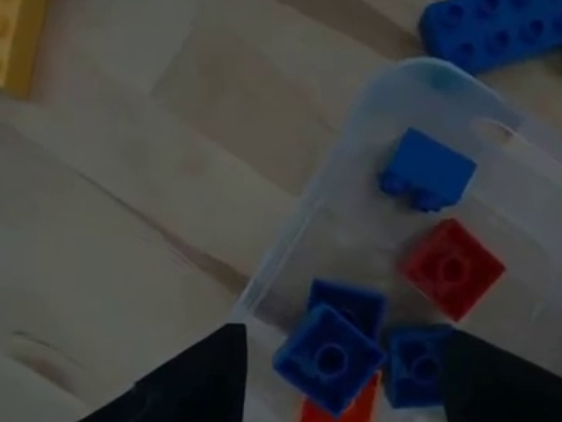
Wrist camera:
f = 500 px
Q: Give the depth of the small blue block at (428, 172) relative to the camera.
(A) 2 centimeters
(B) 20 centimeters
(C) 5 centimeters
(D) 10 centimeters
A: B
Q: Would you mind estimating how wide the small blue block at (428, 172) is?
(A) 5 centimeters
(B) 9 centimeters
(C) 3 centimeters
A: C
